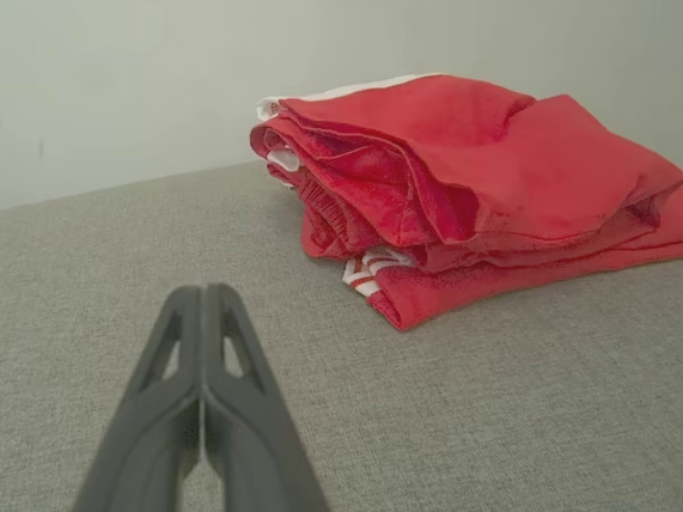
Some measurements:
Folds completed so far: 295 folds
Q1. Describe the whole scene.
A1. A loosely folded pile of red cloth with some white parts rests on a plain grey surface in front of a pale wall. A dark two-fingered gripper reaches in from the lower left, with its fingers together. The rest of the surface is empty.

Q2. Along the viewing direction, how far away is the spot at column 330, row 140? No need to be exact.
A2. 0.30 m

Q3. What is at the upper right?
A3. Folded red fabric with white trim

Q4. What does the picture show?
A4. A folded pile of red fabric with white trim lies on a grey surface, with a dark gripper in the foreground.

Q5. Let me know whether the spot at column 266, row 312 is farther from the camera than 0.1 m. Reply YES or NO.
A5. YES

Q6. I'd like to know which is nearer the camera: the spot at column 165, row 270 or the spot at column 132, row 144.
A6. the spot at column 165, row 270

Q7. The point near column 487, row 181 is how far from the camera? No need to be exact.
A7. 0.27 m

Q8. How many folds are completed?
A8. 295 folds have been completed so far.

